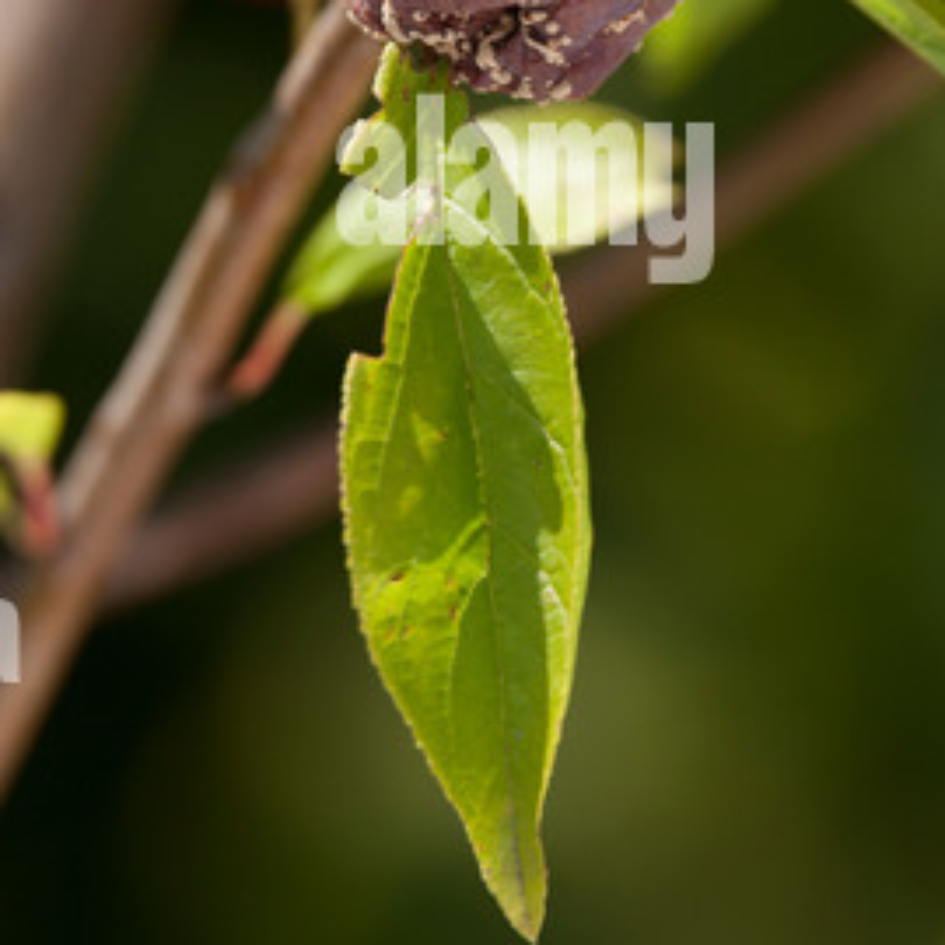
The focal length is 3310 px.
Q: Before the grasp: does the green leaf located at (470, 512) fit within a 30mm grip aperture? Reply YES or NO.
A: YES.
Q: How much does the green leaf located at (470, 512) measure along its longest side, in mm? Digits only.
A: 70
Q: From the camera, how far is the green leaf located at (470, 512), in mm? Digits only.
A: 280
